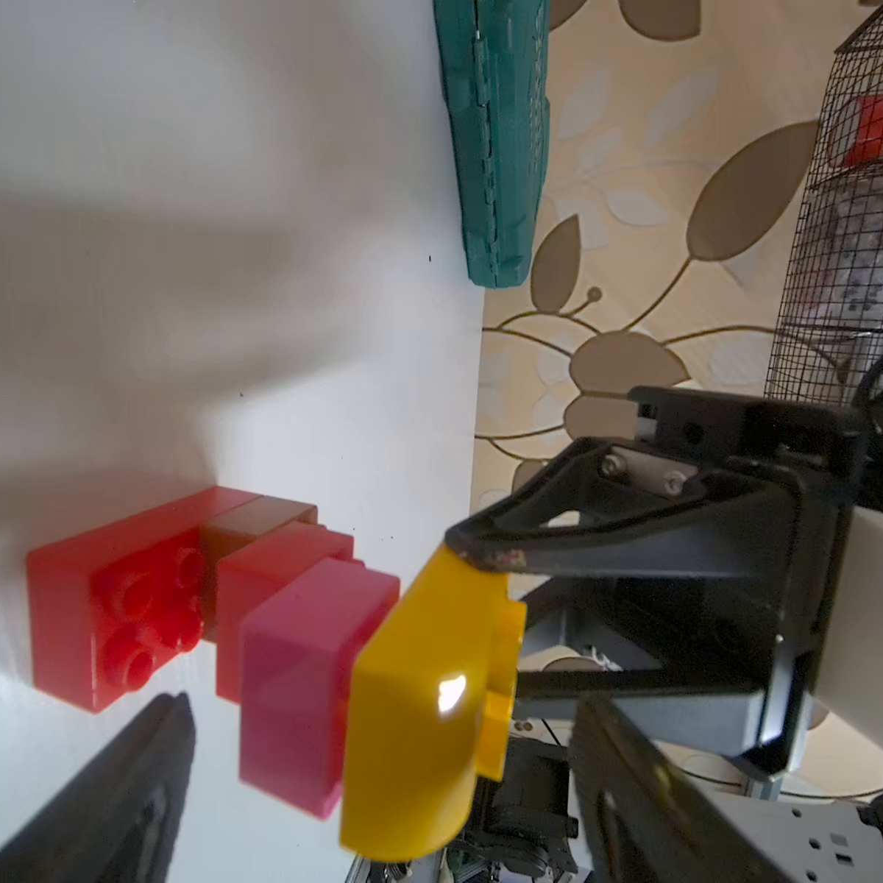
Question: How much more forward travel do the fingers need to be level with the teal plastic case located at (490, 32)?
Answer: 32 centimetres

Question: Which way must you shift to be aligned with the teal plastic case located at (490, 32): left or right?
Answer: right

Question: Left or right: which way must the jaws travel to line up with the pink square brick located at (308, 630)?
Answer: left

